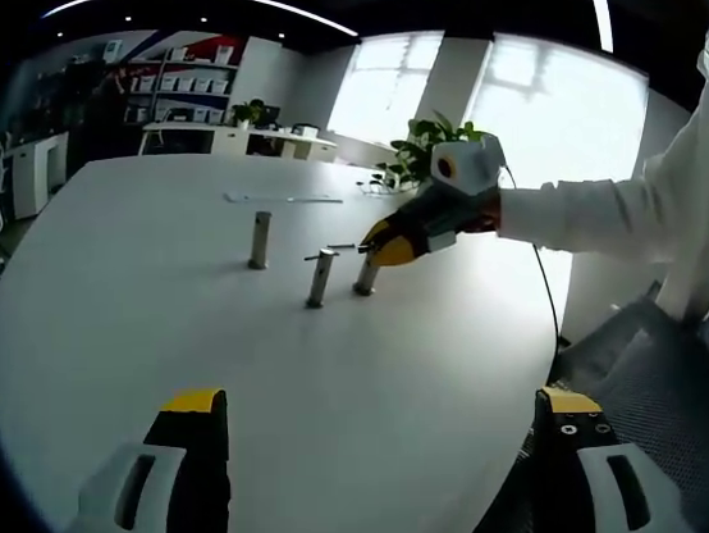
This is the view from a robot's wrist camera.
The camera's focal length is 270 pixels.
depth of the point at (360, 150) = 3.570 m
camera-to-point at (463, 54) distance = 2.133 m
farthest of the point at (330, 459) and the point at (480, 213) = The point at (480, 213)
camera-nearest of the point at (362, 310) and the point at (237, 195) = The point at (362, 310)
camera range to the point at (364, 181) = 1.055 m
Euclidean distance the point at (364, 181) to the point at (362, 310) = 0.854 m
